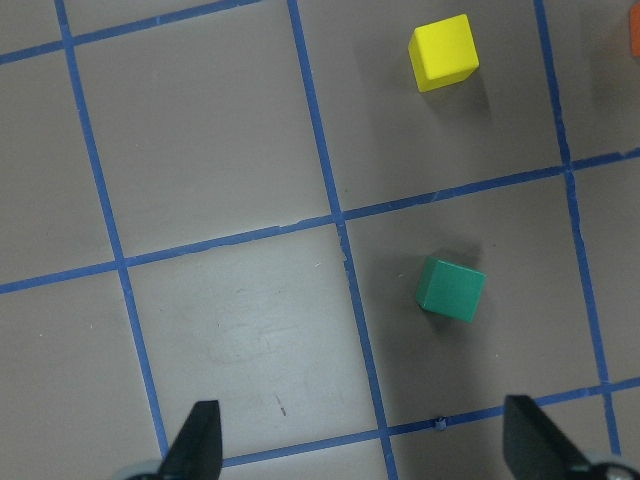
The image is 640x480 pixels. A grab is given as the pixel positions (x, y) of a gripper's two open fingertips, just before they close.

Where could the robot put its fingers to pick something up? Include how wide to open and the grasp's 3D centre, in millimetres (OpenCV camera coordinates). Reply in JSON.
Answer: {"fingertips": [[412, 262], [479, 309]], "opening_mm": 82, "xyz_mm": [124, 45, 467]}

